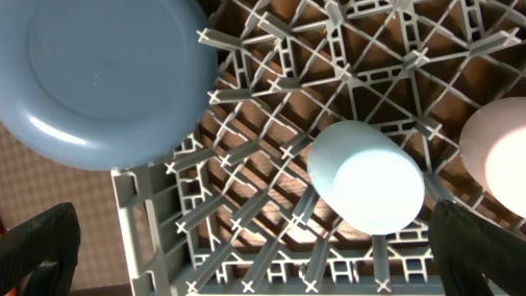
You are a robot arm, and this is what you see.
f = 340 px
Q1. Relative to the gripper, is the grey lattice dishwasher rack @ 184,192 on the left? Write 1 for yes and 0 for no.
A1. 1

Q2. With 20in more along my pointing direction, would I still be short of the grey lattice dishwasher rack @ 184,192? Write 1 for yes and 0 for no.
A2. 0

